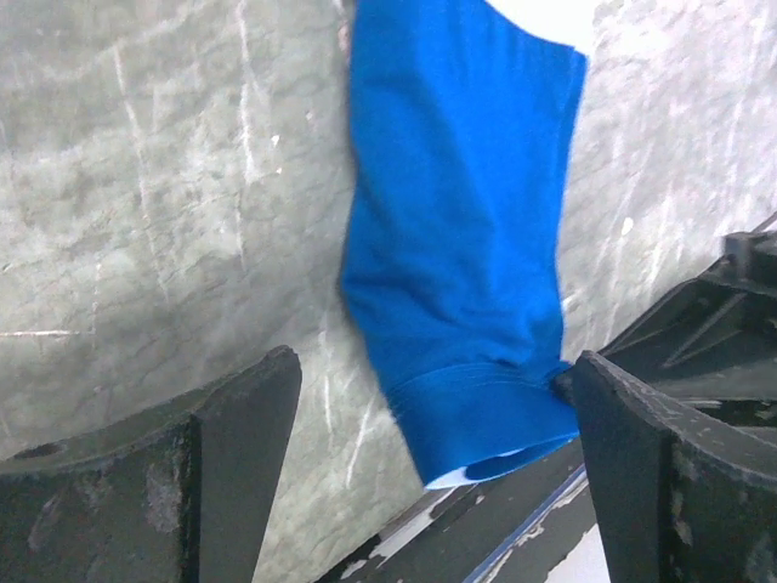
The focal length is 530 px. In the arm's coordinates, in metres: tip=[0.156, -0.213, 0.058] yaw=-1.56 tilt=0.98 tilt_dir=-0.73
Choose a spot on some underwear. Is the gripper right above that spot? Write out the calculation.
Underwear: at (464, 243)
Where the gripper would land: (335, 320)
Offset right in the image ≈ 0.033 m
Offset up in the image ≈ 0.028 m
Image right, in the arm's axes = (cos(yaw), sin(yaw)) = (cos(-1.56), sin(-1.56)) = (0.011, -1.000)
Image up, in the arm's axes = (-sin(yaw), cos(yaw)) = (1.000, 0.011)
Move = offset right × image right + offset up × image up = 0.033 × (0.011, -1.000) + 0.028 × (1.000, 0.011) = (0.028, -0.033) m
Goal = tip + move = (0.156, -0.213) + (0.028, -0.033) = (0.184, -0.246) m
Distance to move = √(0.028² + (-0.033)²) = 0.043 m
Lined up (within 0.02 m)? 0.043 ≥ 0.02, so no
